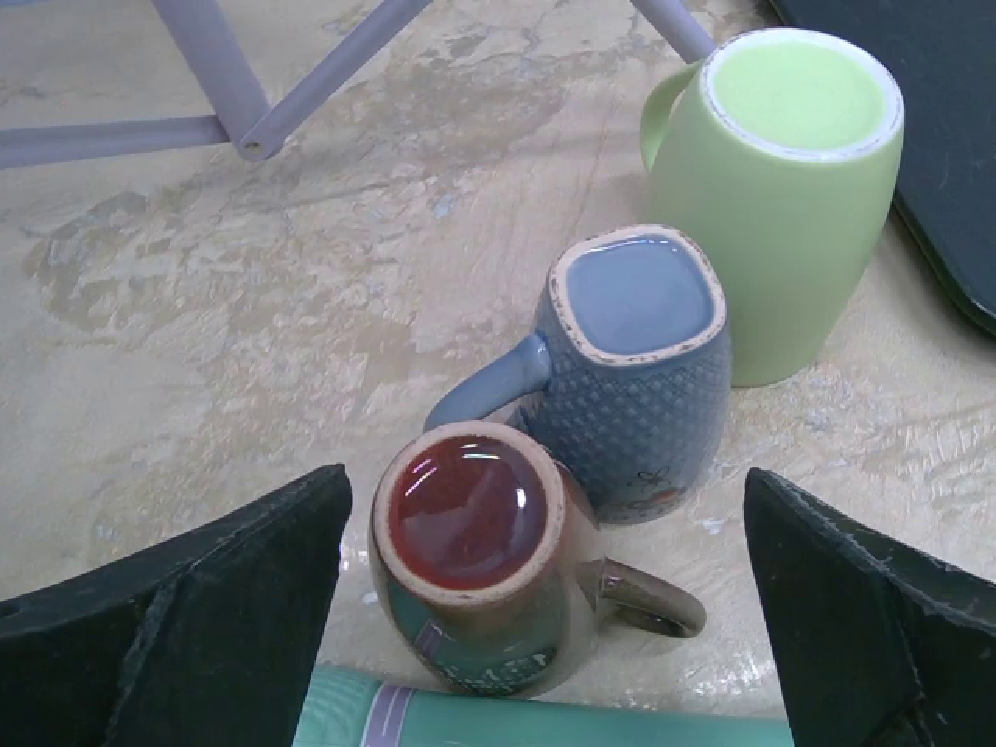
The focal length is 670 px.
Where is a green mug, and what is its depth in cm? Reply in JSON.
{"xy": [771, 154], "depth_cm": 17.5}
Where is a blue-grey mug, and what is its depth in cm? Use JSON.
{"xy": [613, 374], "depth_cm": 16.0}
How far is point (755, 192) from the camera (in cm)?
18.1
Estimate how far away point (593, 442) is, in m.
0.183
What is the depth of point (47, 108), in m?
0.330
